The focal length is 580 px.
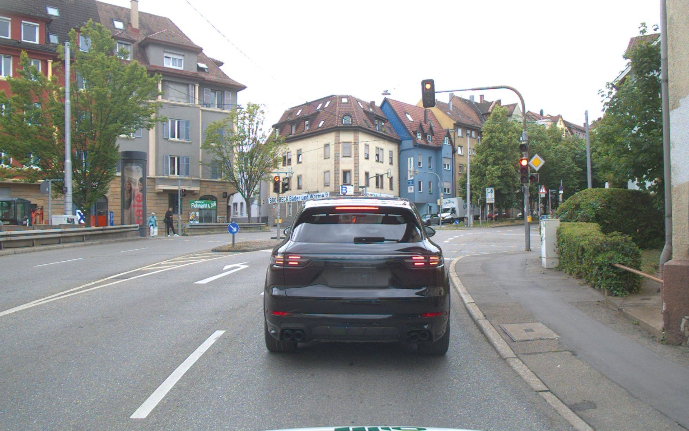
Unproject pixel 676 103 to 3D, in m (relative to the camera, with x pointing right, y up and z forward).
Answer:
(3.55, 1.13, 6.30)

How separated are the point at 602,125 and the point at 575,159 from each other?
66433mm

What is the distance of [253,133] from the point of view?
51.2 m

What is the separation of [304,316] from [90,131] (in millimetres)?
28085

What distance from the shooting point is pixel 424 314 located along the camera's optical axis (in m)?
5.57

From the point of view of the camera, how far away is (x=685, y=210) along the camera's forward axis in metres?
6.33

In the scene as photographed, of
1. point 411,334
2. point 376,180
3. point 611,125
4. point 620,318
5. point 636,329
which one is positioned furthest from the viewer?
point 376,180

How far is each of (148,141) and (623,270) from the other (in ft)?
163

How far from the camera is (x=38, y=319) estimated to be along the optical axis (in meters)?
8.13

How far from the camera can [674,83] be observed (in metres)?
6.38

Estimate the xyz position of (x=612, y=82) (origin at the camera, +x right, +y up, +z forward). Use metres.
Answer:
(7.48, 3.50, 16.50)

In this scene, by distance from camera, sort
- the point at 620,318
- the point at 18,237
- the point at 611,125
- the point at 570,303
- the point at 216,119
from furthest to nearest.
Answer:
the point at 216,119, the point at 18,237, the point at 611,125, the point at 570,303, the point at 620,318

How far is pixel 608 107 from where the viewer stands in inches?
643

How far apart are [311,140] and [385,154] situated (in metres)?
10.0

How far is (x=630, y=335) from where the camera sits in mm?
6573

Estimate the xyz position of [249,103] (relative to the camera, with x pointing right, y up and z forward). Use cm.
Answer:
(-930, 957, 5355)

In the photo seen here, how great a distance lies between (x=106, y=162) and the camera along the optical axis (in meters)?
29.2

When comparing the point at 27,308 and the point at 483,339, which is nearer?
the point at 483,339

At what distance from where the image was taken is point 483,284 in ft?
35.6

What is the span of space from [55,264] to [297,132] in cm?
5988

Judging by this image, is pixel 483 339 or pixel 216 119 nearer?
pixel 483 339

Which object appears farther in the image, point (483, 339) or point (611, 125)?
point (611, 125)

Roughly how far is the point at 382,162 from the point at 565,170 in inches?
877
